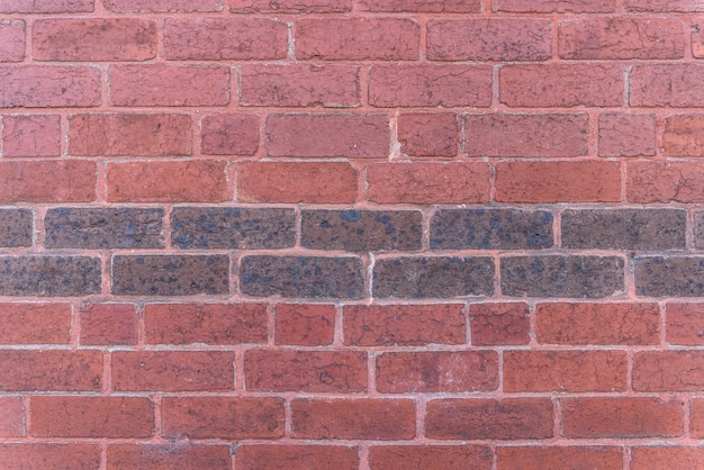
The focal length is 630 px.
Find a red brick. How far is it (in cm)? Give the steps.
Position in the image: (489, 418)
Opposite edges: (425, 419), (551, 417)
Span in pixels = sqrt((551 - 425)^2 + (419 - 417)^2) = 126 px
Real span ≈ 22.4 cm
Distance from the camera = focal length * real span / span in pixels = 630 * 22.4 / 126 = 112.0 cm
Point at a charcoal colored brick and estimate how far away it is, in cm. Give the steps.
Position in the image: (232, 228)
Opposite edges: (171, 227), (295, 228)
Span in pixels = sqrt((295 - 171)^2 + (228 - 227)^2) = 124 px
Real span ≈ 21.9 cm
Distance from the camera = focal length * real span / span in pixels = 630 * 21.9 / 124 = 111.3 cm
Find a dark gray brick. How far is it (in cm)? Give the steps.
Position in the image: (490, 229)
Opposite edges: (431, 229), (551, 229)
Span in pixels = 551 - 431 = 120 px
Real span ≈ 21.3 cm
Distance from the camera = focal length * real span / span in pixels = 630 * 21.3 / 120 = 111.8 cm
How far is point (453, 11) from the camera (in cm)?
110.7
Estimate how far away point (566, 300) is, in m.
1.109
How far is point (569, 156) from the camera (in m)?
1.108
